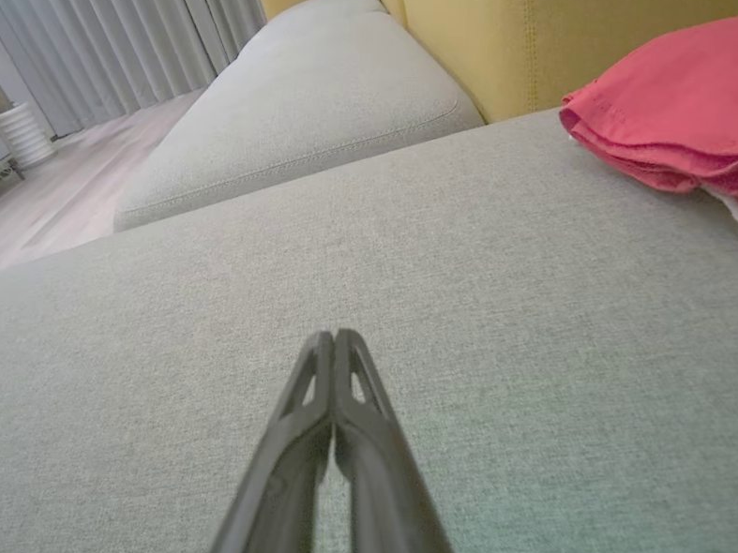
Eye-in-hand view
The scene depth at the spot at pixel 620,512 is 0.14 m.
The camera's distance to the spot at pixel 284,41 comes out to 1.36 m.
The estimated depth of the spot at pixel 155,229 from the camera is 0.43 m.
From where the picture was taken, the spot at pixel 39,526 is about 0.18 m away.
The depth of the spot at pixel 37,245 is 1.69 m.
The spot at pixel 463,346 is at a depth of 0.20 m.
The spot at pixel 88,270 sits 0.38 m from the camera.
